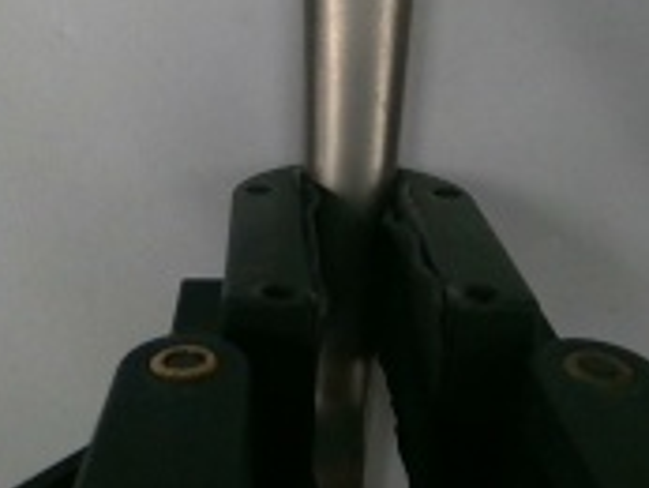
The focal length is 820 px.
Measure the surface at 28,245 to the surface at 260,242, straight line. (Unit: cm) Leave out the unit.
4.2

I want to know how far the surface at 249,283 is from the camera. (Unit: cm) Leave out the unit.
7.1

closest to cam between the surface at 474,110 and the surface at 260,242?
surface at 260,242

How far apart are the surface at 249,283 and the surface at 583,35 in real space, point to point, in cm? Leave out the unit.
5.7

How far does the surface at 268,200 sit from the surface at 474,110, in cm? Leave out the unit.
3.3

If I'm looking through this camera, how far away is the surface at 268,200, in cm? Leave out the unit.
8.4

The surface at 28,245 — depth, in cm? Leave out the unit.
10.3

